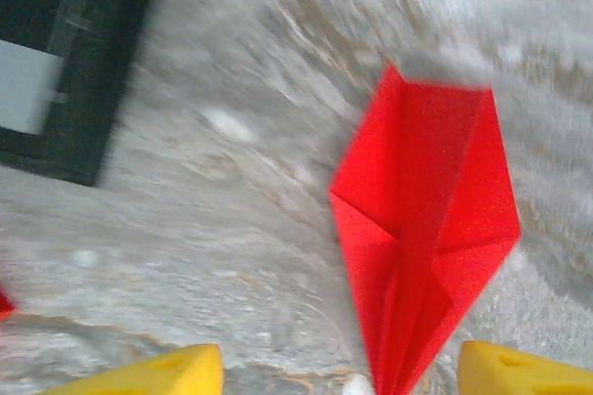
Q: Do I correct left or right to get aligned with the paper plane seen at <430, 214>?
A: Should be right.
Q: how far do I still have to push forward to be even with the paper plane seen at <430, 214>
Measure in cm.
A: 12.8 centimetres more.
